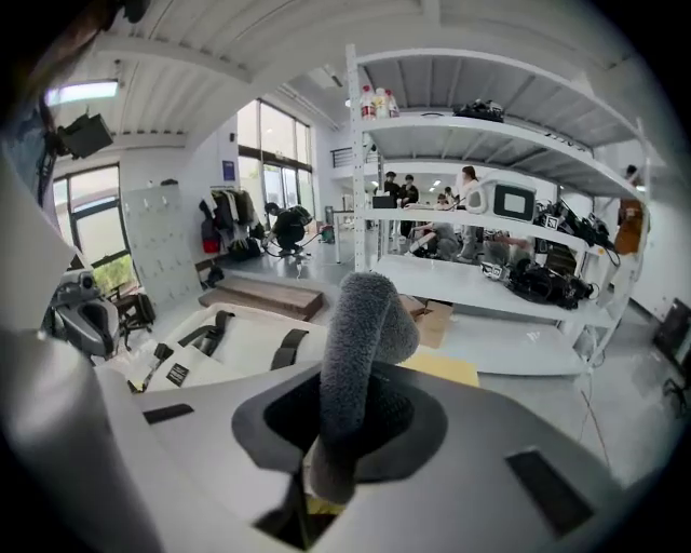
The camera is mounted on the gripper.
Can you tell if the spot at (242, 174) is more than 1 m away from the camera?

Yes

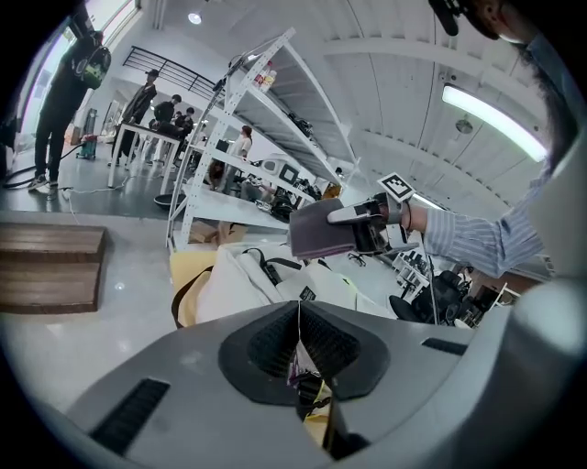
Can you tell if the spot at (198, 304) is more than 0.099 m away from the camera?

Yes

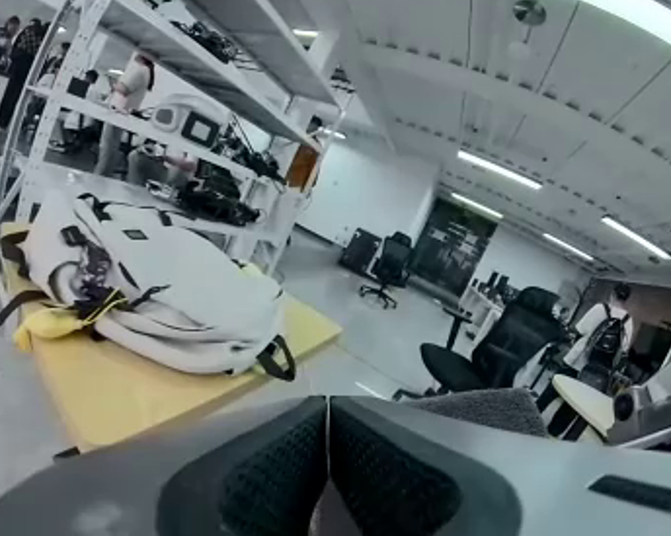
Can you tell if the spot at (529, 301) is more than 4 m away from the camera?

No

